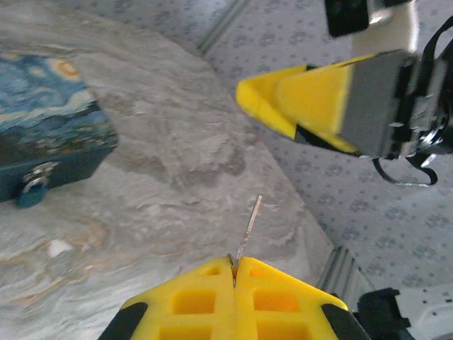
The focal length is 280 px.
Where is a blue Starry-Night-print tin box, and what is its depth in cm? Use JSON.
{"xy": [57, 134], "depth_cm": 27.0}
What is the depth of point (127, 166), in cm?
40.5
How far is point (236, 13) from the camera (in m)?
0.800
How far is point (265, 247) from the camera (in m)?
0.527
